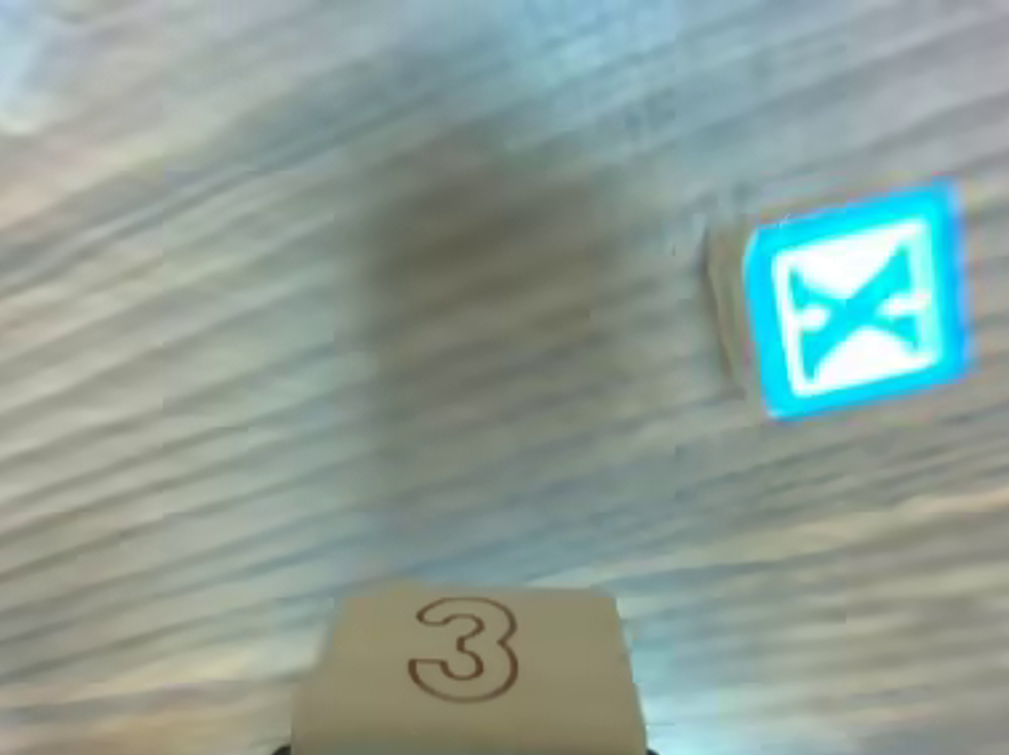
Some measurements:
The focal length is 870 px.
Looking through the camera, the duck cube at (465, 732) is about eight centimetres away.
The blue cube at (852, 321) is at a depth of thirteen centimetres.
To fit around the blue cube at (852, 321), the fingers should spread three centimetres.
